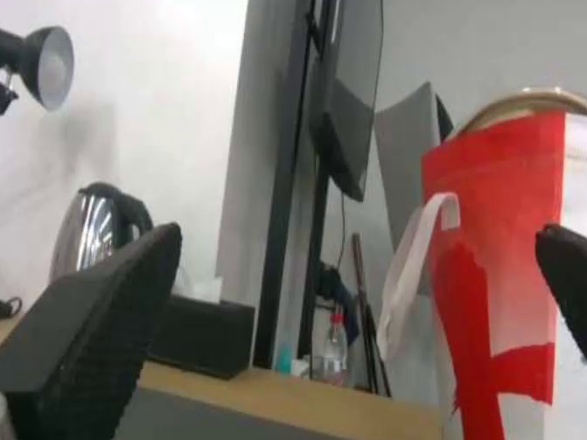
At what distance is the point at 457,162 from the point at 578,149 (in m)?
0.098

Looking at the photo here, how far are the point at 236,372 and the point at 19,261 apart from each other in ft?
2.005

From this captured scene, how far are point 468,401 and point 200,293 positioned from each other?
611 mm

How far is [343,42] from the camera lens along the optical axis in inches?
34.77

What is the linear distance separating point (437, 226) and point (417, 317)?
2.608 meters

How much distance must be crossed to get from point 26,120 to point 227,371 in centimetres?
72.0

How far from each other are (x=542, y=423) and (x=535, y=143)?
151 mm

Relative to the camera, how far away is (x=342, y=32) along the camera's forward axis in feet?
2.830

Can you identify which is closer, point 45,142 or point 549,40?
point 45,142

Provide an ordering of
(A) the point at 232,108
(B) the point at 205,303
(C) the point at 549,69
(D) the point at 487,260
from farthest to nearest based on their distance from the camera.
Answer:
1. (C) the point at 549,69
2. (A) the point at 232,108
3. (B) the point at 205,303
4. (D) the point at 487,260

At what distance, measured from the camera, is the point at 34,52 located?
817 millimetres

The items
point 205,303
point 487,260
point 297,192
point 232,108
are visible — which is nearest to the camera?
point 487,260

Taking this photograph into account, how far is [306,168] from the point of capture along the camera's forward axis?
54.24 inches

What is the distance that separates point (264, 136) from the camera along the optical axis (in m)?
1.121

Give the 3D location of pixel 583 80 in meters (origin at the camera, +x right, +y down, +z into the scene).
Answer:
(1.759, -0.633, 2.464)

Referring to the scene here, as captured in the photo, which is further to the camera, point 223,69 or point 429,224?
point 223,69

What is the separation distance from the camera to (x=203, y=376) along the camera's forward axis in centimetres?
76.4

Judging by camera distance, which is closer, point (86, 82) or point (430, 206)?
point (430, 206)

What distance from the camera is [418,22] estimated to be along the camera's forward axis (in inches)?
109.50

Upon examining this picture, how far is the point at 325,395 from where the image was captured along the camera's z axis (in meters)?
0.791

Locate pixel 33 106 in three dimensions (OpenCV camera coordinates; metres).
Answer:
(-0.625, -0.205, 1.075)

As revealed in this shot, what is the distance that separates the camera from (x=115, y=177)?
3.309ft

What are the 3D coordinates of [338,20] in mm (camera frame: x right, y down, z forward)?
(92, -298, 853)
